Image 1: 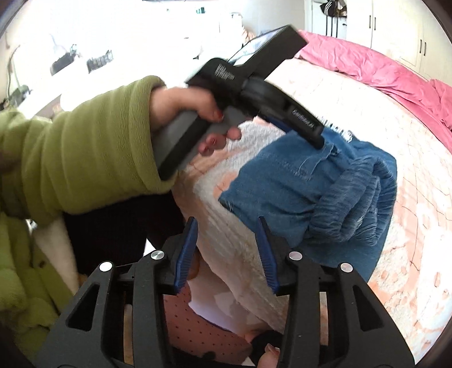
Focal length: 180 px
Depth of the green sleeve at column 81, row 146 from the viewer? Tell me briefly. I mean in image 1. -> Around 0.120 m.
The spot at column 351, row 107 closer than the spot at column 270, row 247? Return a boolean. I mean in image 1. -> False
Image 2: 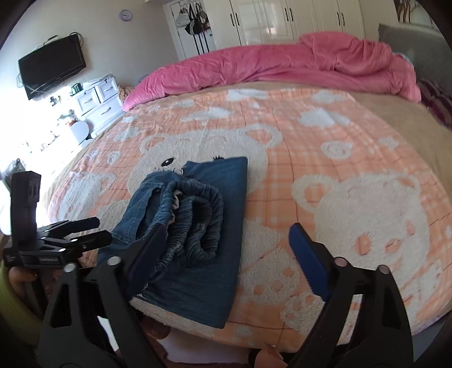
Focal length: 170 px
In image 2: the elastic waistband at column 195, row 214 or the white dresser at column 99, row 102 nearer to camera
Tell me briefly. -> The elastic waistband is nearer the lens.
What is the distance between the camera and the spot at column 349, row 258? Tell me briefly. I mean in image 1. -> Maybe 0.137 m.
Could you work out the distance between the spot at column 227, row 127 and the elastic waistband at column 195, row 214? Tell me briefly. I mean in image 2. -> Straight line: 0.286 m.
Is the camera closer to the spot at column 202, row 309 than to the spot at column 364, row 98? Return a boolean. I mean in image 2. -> True
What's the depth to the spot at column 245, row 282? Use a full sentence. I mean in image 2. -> The camera is 0.159 m from the spot at column 245, row 282.
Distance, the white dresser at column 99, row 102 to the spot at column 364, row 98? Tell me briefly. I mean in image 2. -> 1.974 m or so.
